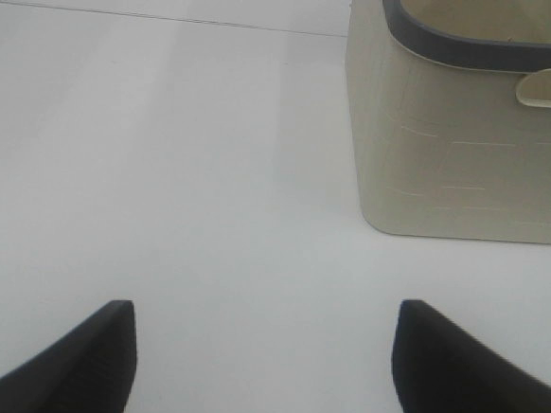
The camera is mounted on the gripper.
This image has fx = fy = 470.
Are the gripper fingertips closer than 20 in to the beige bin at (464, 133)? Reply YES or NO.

YES.

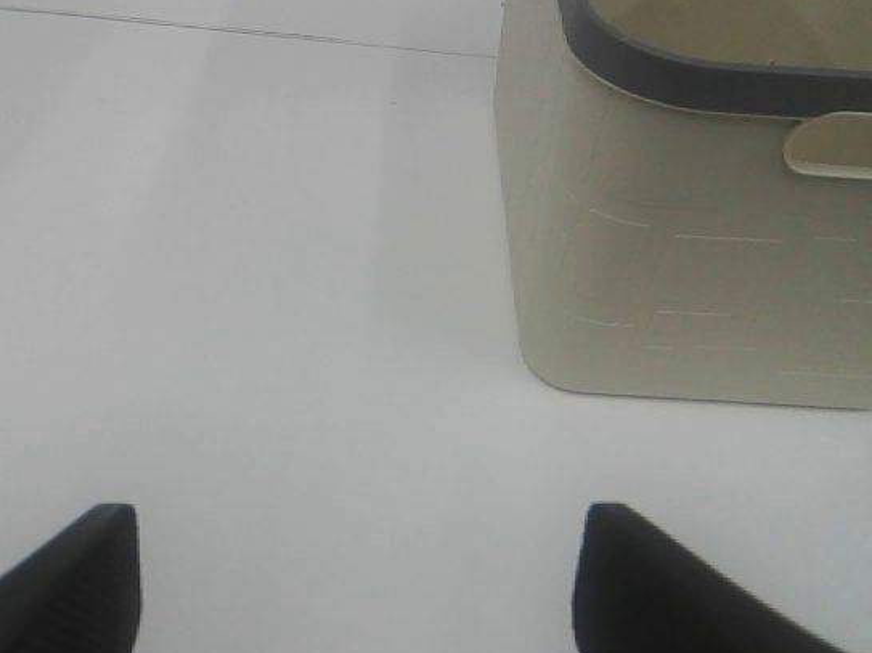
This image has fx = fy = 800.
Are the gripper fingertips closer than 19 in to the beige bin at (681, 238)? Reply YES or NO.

YES.

